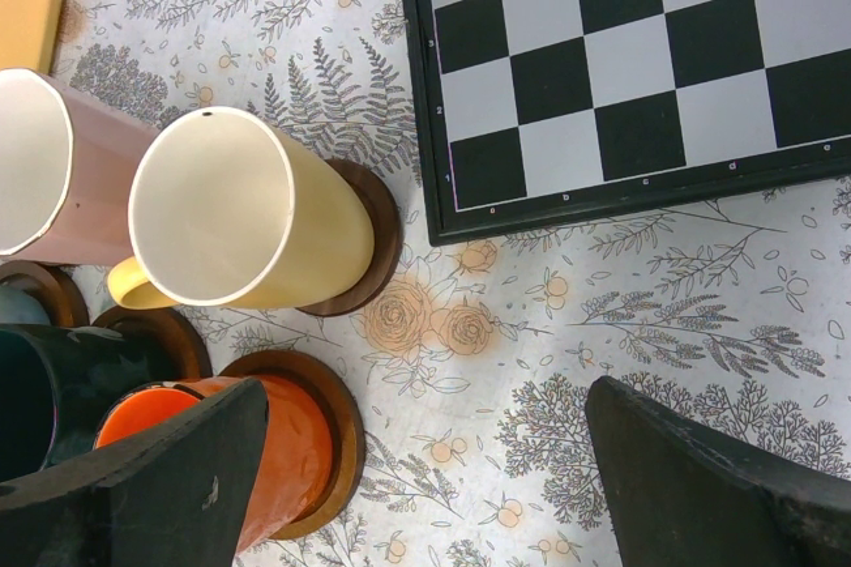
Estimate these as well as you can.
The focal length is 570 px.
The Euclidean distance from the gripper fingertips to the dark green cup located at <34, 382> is 0.29 m.
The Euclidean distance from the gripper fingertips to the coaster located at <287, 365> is 0.20 m.
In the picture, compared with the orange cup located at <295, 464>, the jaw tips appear higher.
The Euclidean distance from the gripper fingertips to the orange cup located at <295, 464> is 0.14 m.
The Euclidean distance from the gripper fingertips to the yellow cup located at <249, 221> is 0.17 m.
